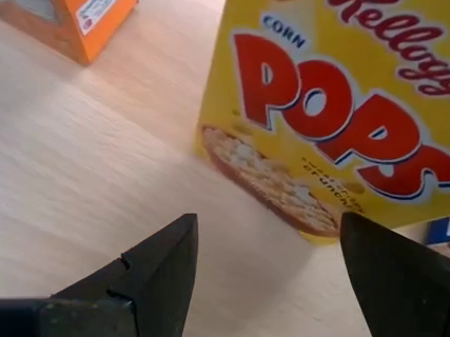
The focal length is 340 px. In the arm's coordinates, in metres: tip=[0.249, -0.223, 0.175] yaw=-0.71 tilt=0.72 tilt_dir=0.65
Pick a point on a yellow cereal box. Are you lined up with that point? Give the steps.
Yellow cereal box: at (386, 114)
Going straight down, the gripper lands at: (248, 242)
Gap right in the picture ~ 0.010 m
Gap up in the picture ~ 0.014 m
Picture right, in the arm's axes = (cos(yaw), sin(yaw)) = (cos(-0.71), sin(-0.71)) = (0.758, -0.652)
Picture up, in the arm's axes = (-sin(yaw), cos(yaw)) = (0.652, 0.758)
Move = gap right * picture right + gap up * picture up = 0.010 * (0.758, -0.652) + 0.014 * (0.652, 0.758) = (0.017, 0.004) m
Target = tip + move = (0.249, -0.223) + (0.017, 0.004) = (0.266, -0.219) m
Length of the move = sqrt(0.017**2 + 0.004**2) = 0.017 m
Lined up (within 0.02 m)? 0.017 < 0.02, so yes
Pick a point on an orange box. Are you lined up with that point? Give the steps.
Orange box: at (70, 11)
Going straight down, the gripper lands at: (248, 242)
Gap right in the picture ~ -0.074 m
Gap up in the picture ~ 0.074 m
Picture right, in the arm's axes = (cos(yaw), sin(yaw)) = (cos(-0.71), sin(-0.71)) = (0.758, -0.652)
Picture up, in the arm's axes = (-sin(yaw), cos(yaw)) = (0.652, 0.758)
Move = gap right * picture right + gap up * picture up = -0.074 * (0.758, -0.652) + 0.074 * (0.652, 0.758) = (-0.008, 0.104) m
Target = tip + move = (0.249, -0.223) + (-0.008, 0.104) = (0.241, -0.119) m
Length of the move = sqrt((-0.008)**2 + 0.104**2) = 0.104 m
Lined up (within 0.02 m)? 0.104 >= 0.02, so no
